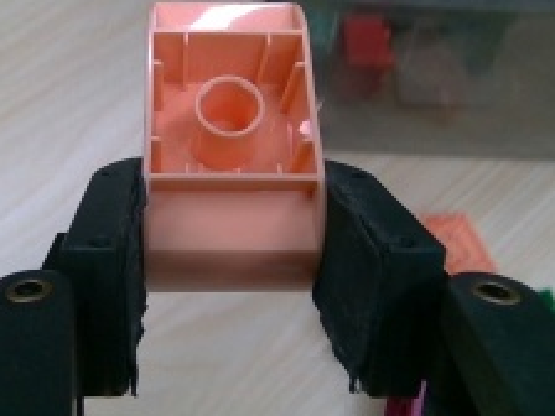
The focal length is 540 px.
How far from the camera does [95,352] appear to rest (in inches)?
2.91

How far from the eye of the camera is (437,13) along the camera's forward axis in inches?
6.38

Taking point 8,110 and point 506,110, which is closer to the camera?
point 506,110

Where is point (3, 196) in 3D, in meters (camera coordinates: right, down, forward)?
(-0.136, -0.005, 0.250)

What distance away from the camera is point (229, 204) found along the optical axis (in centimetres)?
9.7

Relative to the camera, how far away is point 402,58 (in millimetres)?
196

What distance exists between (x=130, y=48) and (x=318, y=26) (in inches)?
6.07

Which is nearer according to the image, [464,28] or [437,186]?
[464,28]

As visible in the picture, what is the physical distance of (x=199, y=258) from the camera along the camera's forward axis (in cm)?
9.3

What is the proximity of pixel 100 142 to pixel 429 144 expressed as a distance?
0.164 m

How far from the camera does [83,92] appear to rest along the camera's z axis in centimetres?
27.8

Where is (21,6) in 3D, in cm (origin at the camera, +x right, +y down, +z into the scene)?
(-15.2, -12.1, 29.4)

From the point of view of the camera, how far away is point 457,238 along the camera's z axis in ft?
0.836

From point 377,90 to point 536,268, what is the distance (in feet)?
0.403

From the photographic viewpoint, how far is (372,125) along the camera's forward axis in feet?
0.828

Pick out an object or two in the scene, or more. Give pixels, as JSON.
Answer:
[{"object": "hollow toy brick", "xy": [231, 162]}]

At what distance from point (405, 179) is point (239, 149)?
19.5cm

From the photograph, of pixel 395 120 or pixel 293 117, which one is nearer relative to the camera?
pixel 293 117
